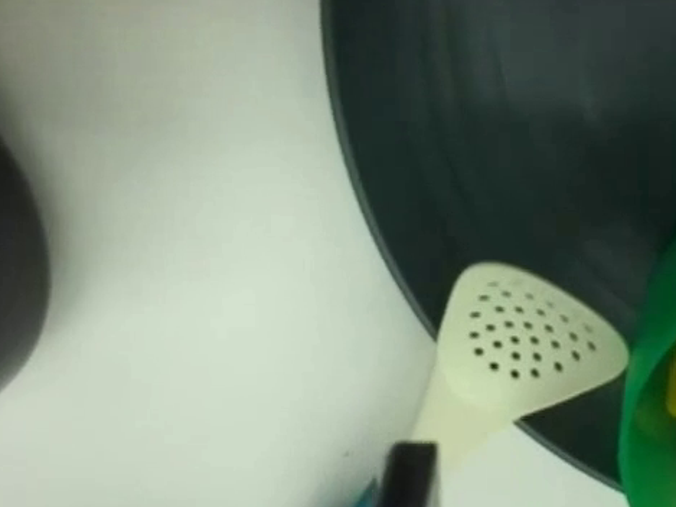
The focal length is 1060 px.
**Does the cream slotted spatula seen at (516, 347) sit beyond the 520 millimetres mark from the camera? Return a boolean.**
False

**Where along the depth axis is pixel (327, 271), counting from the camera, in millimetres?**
282 millimetres.

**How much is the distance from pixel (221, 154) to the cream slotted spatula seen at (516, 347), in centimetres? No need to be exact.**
10 centimetres.

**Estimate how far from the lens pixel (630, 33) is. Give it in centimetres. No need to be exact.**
24 centimetres.

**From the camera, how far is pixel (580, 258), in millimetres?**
262 millimetres.

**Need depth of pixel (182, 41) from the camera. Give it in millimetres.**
268 millimetres.

